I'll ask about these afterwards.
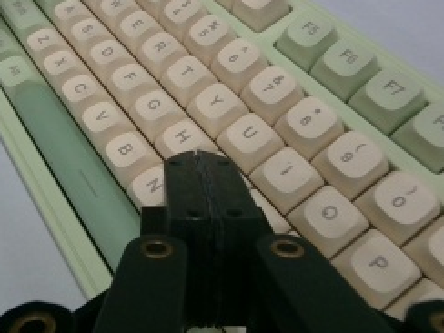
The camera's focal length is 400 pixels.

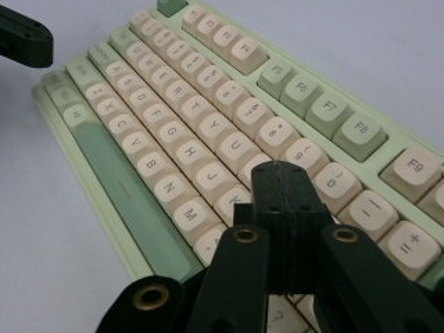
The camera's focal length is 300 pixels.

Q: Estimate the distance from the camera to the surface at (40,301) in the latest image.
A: About 0.166 m.
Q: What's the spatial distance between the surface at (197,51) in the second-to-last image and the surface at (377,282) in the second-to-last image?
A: About 0.106 m.
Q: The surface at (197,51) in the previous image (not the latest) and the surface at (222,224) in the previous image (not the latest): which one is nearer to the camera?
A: The surface at (222,224) in the previous image (not the latest).
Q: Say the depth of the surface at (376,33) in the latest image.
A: About 0.214 m.
